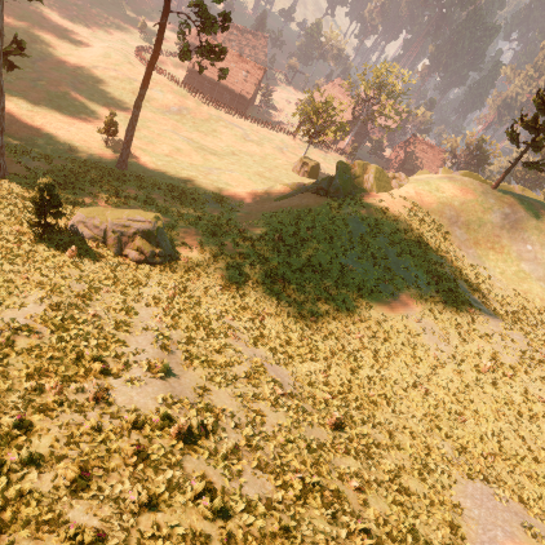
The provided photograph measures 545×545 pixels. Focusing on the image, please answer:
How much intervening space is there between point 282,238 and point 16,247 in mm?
17732

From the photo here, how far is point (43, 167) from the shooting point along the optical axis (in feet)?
105

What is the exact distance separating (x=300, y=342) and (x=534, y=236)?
1097 inches

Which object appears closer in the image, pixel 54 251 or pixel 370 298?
pixel 54 251

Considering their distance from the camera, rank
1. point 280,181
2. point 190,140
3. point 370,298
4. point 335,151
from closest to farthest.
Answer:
point 370,298 → point 280,181 → point 190,140 → point 335,151

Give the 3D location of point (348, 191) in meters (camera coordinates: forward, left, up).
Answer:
(35.04, -5.95, 6.45)

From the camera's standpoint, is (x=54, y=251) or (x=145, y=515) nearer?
(x=145, y=515)

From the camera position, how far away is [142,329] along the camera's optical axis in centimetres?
1726

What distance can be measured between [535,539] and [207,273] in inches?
774

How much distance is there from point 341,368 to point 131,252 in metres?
14.0

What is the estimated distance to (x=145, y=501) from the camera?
8.39 m

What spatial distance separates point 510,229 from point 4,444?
41.0m

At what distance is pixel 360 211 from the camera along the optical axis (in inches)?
1315

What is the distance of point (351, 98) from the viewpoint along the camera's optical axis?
78775mm

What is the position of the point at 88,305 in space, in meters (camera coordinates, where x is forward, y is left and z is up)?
(17.34, 8.10, -1.45)

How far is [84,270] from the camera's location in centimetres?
2087

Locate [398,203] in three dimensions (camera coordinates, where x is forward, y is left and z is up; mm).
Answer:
(36019, -10230, 5592)

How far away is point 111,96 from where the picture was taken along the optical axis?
54.6 metres

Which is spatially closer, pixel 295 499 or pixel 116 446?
pixel 116 446

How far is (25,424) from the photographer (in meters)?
9.62

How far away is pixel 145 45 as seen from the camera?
75.2 meters

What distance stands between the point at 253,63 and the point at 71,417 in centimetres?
7840

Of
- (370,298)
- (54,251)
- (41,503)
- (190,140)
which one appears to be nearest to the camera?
(41,503)
